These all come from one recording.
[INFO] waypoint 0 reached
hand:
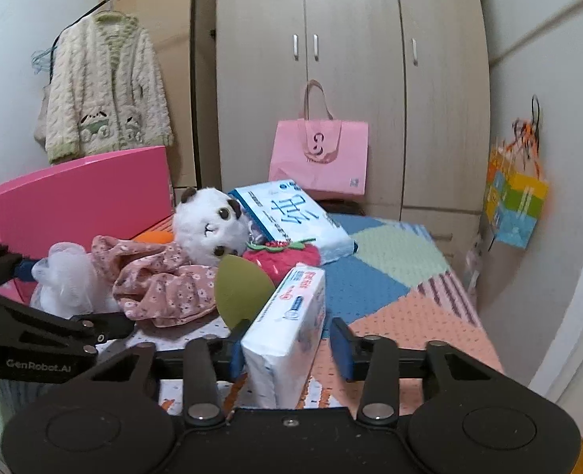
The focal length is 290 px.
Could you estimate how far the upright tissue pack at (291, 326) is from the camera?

About 11.6 cm from the camera.

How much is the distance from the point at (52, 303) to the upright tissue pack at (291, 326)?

15.7 cm or so.

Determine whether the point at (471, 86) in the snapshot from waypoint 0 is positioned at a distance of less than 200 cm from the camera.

Yes.

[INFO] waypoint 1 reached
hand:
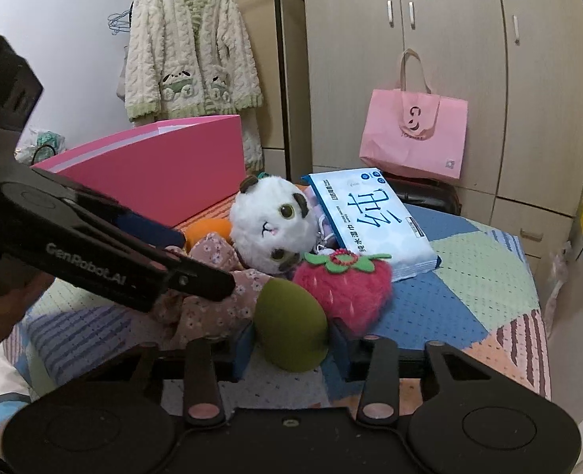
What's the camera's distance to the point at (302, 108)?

Approximately 125.2 cm.

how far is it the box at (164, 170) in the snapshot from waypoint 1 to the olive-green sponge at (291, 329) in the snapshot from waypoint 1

~24.8 cm

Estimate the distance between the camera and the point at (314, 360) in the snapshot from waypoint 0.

Around 15.5 cm.

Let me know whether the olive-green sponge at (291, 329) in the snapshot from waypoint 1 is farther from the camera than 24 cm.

No.

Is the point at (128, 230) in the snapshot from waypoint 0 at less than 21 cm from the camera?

No.

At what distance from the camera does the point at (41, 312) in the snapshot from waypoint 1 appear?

Depth: 18.9 cm.

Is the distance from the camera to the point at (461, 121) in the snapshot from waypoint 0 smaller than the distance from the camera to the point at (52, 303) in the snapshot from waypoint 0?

No.

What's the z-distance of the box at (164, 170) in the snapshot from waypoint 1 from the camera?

Its depth is about 29.8 cm.

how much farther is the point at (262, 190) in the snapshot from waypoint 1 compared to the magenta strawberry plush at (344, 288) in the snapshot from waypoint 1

Around 5.1 cm deeper.

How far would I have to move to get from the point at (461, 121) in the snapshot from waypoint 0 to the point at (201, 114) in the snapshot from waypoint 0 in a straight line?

Just about 108.3 cm.

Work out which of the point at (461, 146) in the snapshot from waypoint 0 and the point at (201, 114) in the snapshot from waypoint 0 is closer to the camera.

The point at (461, 146) in the snapshot from waypoint 0 sits closer.

